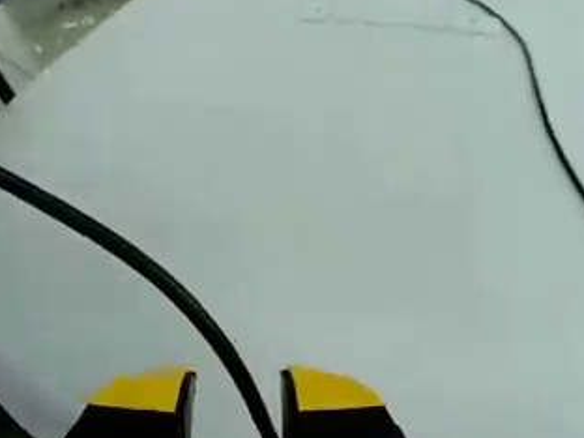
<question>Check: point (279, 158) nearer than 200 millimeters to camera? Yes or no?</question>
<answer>no</answer>
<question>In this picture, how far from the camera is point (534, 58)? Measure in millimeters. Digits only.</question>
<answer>391</answer>
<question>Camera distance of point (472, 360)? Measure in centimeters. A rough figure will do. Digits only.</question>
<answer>21</answer>
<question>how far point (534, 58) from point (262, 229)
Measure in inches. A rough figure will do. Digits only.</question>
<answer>15</answer>
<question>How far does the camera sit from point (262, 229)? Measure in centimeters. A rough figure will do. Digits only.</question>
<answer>30</answer>
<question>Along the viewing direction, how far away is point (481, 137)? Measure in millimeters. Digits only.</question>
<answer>325</answer>
